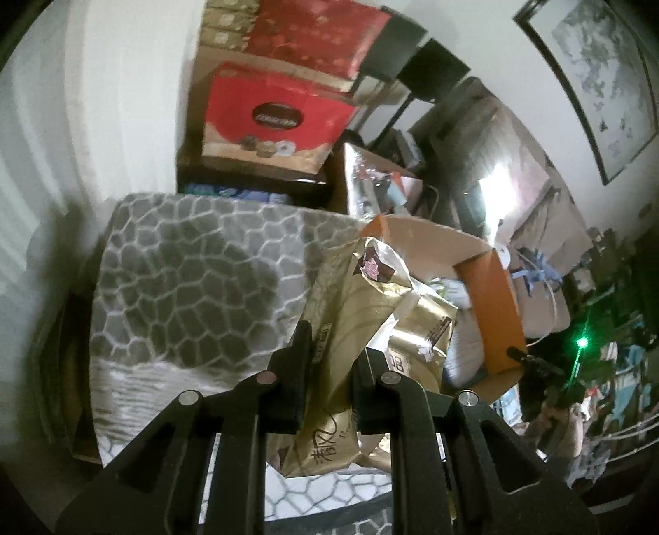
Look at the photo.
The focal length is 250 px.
camera-to-grey-and-white blanket at pixel (185, 288) distance = 25 cm.
range the grey-and-white blanket at pixel (185, 288) to point (495, 132) = 109 cm.
sensor-to-point (538, 308) distance = 106 cm.
point (170, 259) depth = 25 cm.
